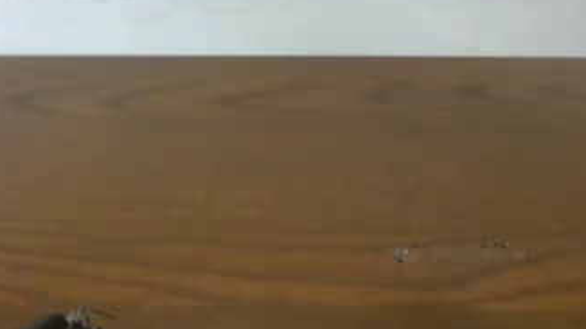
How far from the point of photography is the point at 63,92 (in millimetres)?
574

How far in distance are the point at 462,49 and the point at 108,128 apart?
35.2 cm

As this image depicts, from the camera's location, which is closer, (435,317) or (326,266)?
(435,317)

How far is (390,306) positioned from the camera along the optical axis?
319mm

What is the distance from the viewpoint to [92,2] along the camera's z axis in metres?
0.62

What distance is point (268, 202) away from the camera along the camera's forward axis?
40.8cm

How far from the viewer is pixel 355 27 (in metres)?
0.59

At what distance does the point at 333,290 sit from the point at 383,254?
42 mm

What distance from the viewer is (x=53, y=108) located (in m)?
0.55

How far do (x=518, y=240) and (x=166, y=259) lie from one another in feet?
0.72

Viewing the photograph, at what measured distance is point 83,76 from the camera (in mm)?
604

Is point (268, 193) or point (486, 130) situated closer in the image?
point (268, 193)

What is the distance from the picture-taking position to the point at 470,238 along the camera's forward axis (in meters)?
0.36

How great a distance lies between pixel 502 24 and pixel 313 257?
1.163 ft

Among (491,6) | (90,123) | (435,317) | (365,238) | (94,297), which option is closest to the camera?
(435,317)

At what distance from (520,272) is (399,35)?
32.7cm

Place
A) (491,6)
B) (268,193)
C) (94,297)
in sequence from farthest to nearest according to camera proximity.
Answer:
(491,6)
(268,193)
(94,297)

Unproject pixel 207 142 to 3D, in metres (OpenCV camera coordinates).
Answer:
(-0.067, -0.018, 0.481)

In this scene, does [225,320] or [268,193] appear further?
[268,193]

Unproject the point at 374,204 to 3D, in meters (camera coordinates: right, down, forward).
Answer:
(0.057, 0.027, 0.397)

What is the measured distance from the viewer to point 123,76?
23.58 inches

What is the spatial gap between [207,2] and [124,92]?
124mm

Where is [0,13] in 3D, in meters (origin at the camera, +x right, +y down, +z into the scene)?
(-0.300, -0.157, 0.636)
